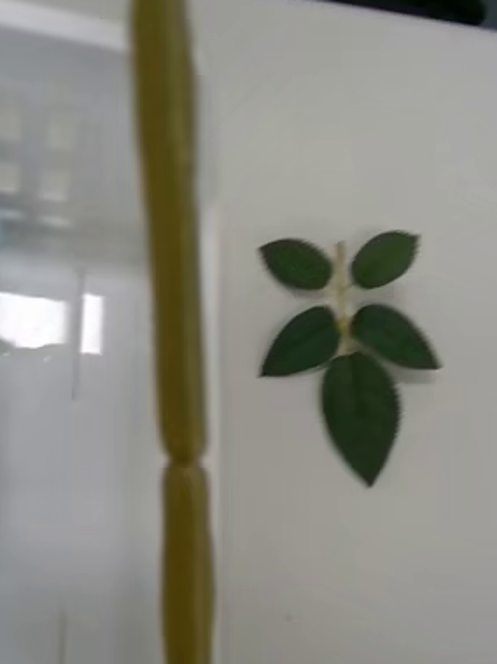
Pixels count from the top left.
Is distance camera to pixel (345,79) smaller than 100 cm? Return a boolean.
True

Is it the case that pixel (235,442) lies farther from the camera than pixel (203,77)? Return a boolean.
False

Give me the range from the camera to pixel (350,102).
49.8 cm

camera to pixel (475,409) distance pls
44.0 cm

